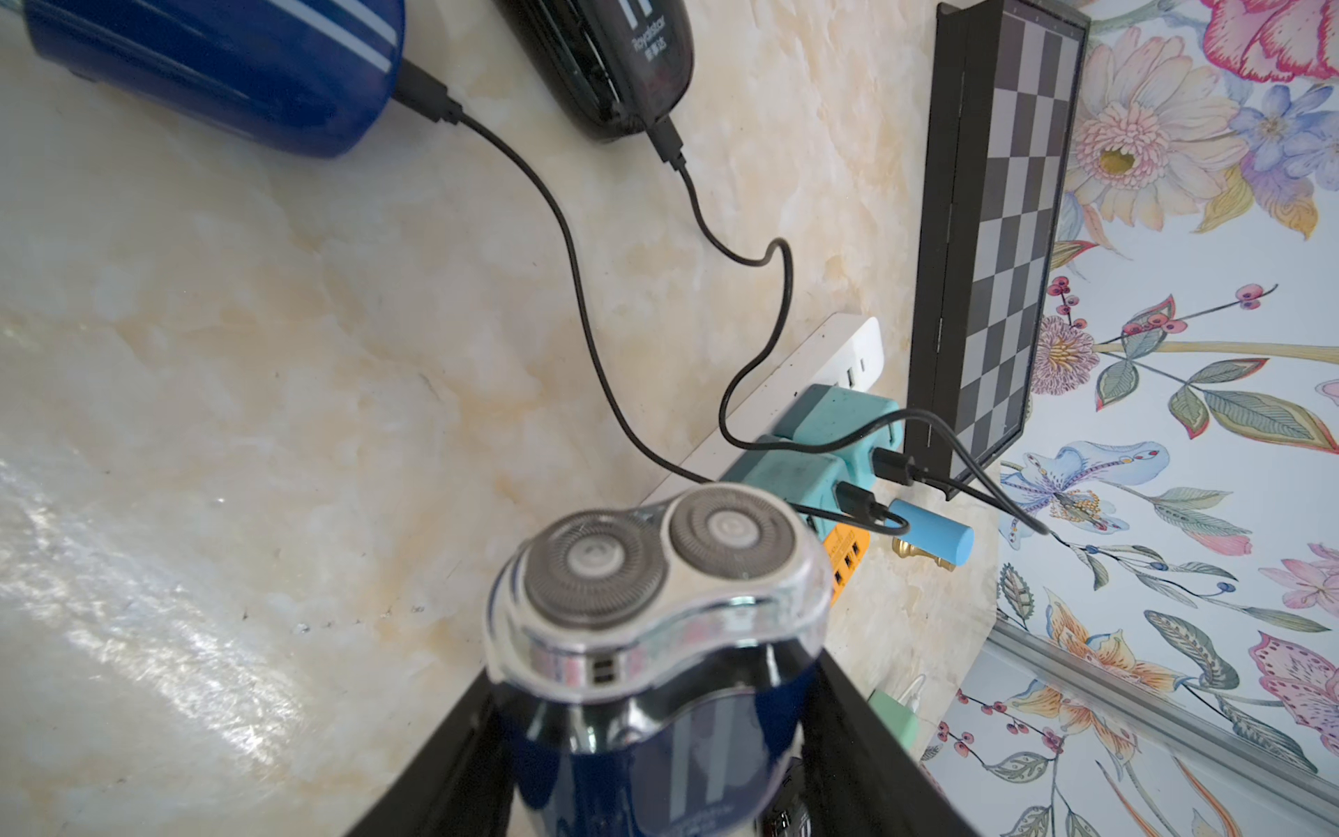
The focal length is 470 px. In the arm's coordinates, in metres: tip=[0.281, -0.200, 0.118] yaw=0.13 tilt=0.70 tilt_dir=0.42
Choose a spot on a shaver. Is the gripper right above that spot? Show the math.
Shaver: pixel (657, 612)
Spot straight below the gripper: (483, 488)
Error right in the picture ≈ -0.016 m, ignoring height (the point only appears right of the landing spot because of the viewpoint)
Error up in the picture ≈ 0.032 m, ignoring height (the point only appears below the landing spot because of the viewpoint)
Picture right, in the arm's axes = (cos(yaw), sin(yaw)) = (cos(0.13), sin(0.13)) = (0.992, 0.130)
Picture up, in the arm's axes = (-sin(yaw), cos(yaw)) = (-0.130, 0.992)
Move = error right * picture right + error up * picture up = -0.016 * (0.992, 0.130) + 0.032 * (-0.130, 0.992) = (-0.020, 0.030) m
New position = tip + move = (0.281, -0.200) + (-0.020, 0.030) = (0.261, -0.170) m
Length of the move = sqrt((-0.020)^2 + 0.030^2) = 0.036 m
Lined up (within 0.02 m)? 0.036 >= 0.02, so no
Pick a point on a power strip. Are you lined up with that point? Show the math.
Power strip: pixel (839, 356)
Spot straight below the gripper: (483, 488)
Error right in the picture ≈ 0.187 m
Error up in the picture ≈ 0.029 m
Picture right, in the arm's axes = (cos(yaw), sin(yaw)) = (cos(0.13), sin(0.13)) = (0.992, 0.130)
Picture up, in the arm's axes = (-sin(yaw), cos(yaw)) = (-0.130, 0.992)
Move = error right * picture right + error up * picture up = 0.187 * (0.992, 0.130) + 0.029 * (-0.130, 0.992) = (0.182, 0.053) m
New position = tip + move = (0.281, -0.200) + (0.182, 0.053) = (0.463, -0.147) m
Length of the move = sqrt(0.182^2 + 0.053^2) = 0.190 m
Lined up (within 0.02 m)? 0.190 >= 0.02, so no
